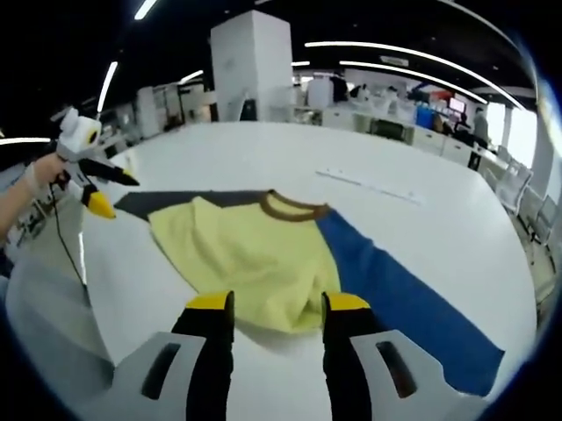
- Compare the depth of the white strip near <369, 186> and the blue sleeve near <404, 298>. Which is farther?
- the white strip
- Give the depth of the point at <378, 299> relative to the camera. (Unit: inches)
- 7.2 in
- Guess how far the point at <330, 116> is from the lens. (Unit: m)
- 2.061 m
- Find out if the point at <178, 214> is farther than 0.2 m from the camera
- yes
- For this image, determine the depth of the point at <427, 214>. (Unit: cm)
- 30.7 cm
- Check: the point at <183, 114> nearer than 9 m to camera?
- yes
